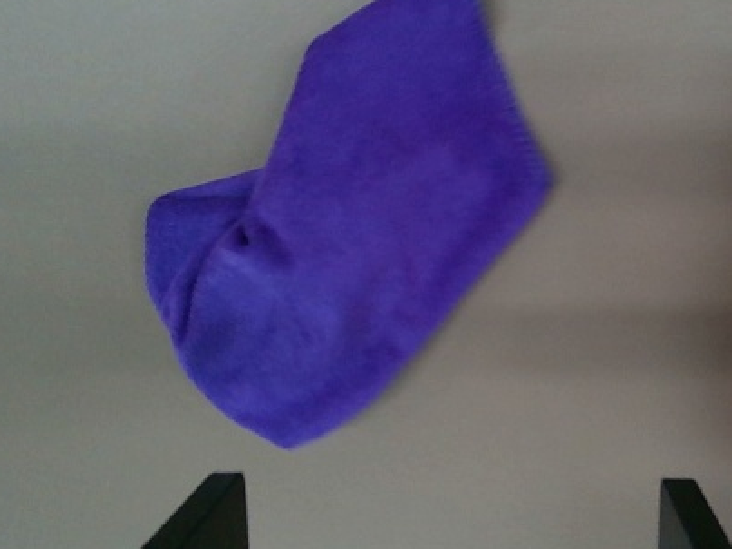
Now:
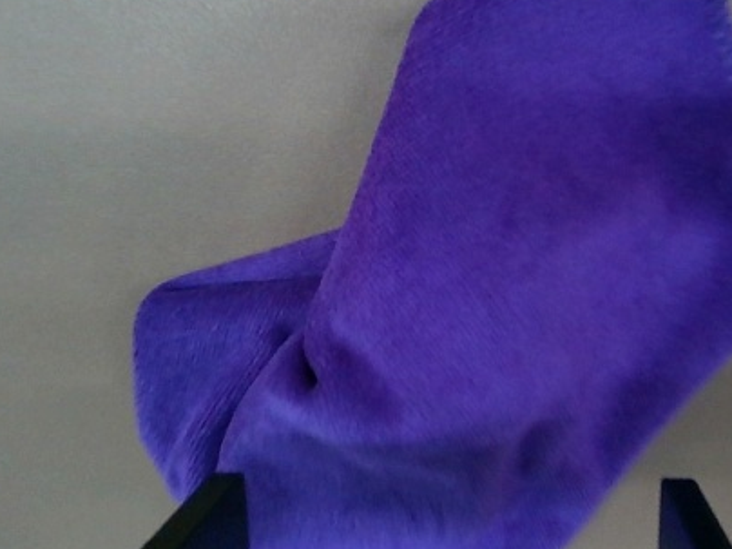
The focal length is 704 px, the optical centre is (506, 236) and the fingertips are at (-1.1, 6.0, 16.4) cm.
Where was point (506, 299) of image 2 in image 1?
[354, 202]
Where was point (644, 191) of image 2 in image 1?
[443, 149]
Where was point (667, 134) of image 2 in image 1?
[456, 117]
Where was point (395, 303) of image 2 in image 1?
[292, 201]
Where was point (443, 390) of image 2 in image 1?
[319, 251]
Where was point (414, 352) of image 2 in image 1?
[301, 228]
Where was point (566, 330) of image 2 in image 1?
[397, 227]
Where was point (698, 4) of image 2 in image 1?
[470, 44]
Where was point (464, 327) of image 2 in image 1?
[330, 216]
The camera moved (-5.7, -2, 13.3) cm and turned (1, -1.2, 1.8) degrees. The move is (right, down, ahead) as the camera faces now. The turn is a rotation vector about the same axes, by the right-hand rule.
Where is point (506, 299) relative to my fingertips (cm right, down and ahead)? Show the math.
Same point in image 1: (354, 202)
Lens distortion: small
Without the rotation = (354, 202) rotated by (-1, 1.2, -1.8) degrees = (369, 219)
Disparity in x = 369 − 506 = -137 px
Pixels from centre = 369 − 506 = -137 px
Depth = (focal length × move right − pixels from centre × move ahead) ÷ disparity = (704 × (-5.7) − (-137) × 13.3) ÷ (-137) = (-4012.8 − (-1822.1)) ÷ (-137) = -2190.7 ÷ (-137) = 16.0 cm
Right of the camera = (x − centre x) × depth ÷ focal length = (506 − 506) × 16.0 ÷ 704 = 0.0 cm
Down from the camera = (y − centre y) × depth ÷ focal length = (299 − 236) × 16.0 ÷ 704 = 1.4 cm
Offset = (right, down, depth) − fingertips = (0.0, 1.4, 16.0) − (-1.1, 6.0, 16.4) = (1.1, -4.6, -0.4) cm
Between the fingers? no
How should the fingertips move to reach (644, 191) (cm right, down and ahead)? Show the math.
Same point in image 1: (443, 149)
Lens distortion: small
Without the rotation = (443, 149) rotated by (-1, 1.2, -1.8) degrees = (455, 163)
Disparity in x = 455 − 644 = -189 px
Pixels from centre = 455 − 506 = -51 px
Depth = (focal length × move right − pixels from centre × move ahead) ÷ disparity = (704 × (-5.7) − (-51) × 13.3) ÷ (-189) = (-4012.8 − (-678.3)) ÷ (-189) = -3334.5 ÷ (-189) = 17.6 cm
Right of the camera = (x − centre x) × depth ÷ focal length = (644 − 506) × 17.6 ÷ 704 = 3.5 cm
Down from the camera = (y − centre y) × depth ÷ focal length = (191 − 236) × 17.6 ÷ 704 = -1.1 cm
Offset = (right, down, depth) − fingertips = (3.5, -1.1, 17.6) − (-1.1, 6.0, 16.4) = (4.6, -7.1, 1.2) cm
Between the fingers? no
